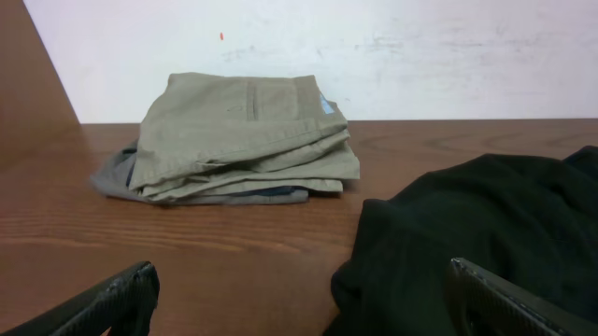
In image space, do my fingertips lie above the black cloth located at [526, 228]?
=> nope
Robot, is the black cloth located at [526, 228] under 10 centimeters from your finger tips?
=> nope
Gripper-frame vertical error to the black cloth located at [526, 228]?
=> down 9.9 centimeters
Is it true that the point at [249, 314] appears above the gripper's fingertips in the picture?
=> nope
